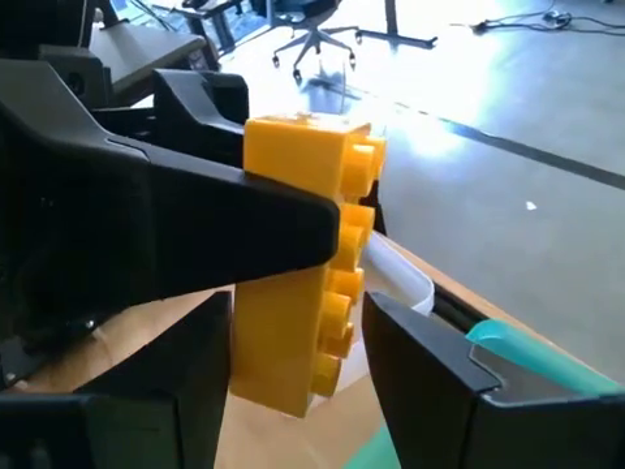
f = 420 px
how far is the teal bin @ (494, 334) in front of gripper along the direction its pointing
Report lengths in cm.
roughly 21.8 centimeters
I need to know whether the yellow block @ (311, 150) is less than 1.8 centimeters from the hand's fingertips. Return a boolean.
false
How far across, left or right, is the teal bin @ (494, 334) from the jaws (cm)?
right: 19.0 centimeters
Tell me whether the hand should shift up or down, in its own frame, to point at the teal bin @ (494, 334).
down
